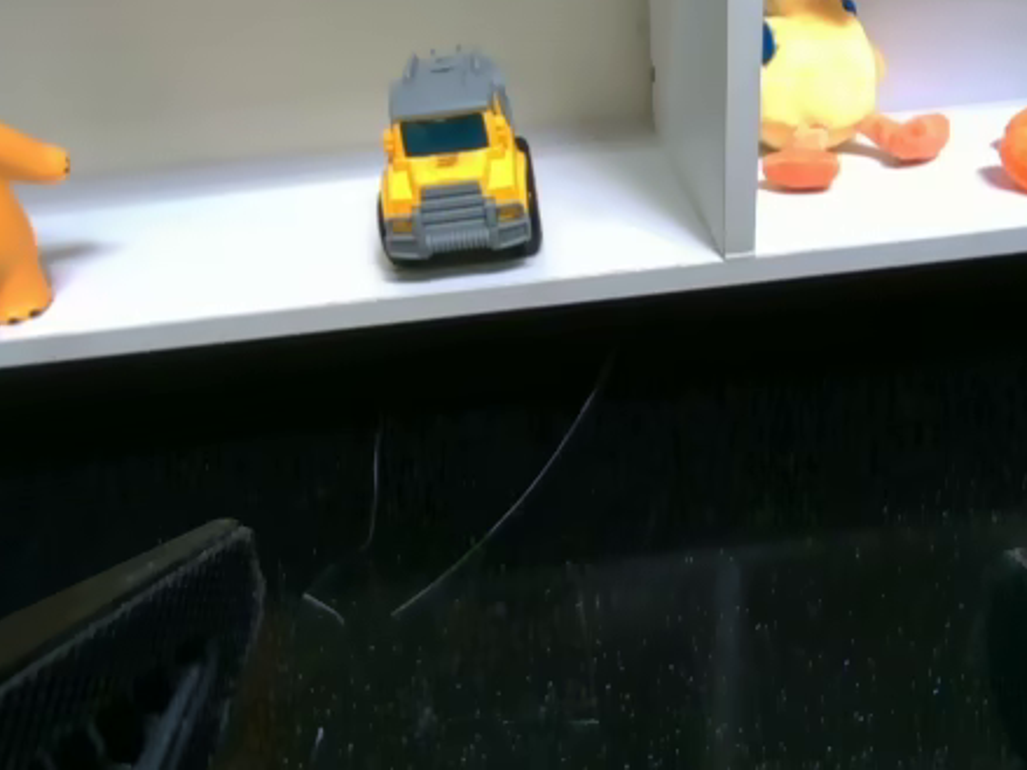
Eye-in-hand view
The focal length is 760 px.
Can you estimate how wide the yellow toy truck actually is? I need it in cm. Just the number.

5.5

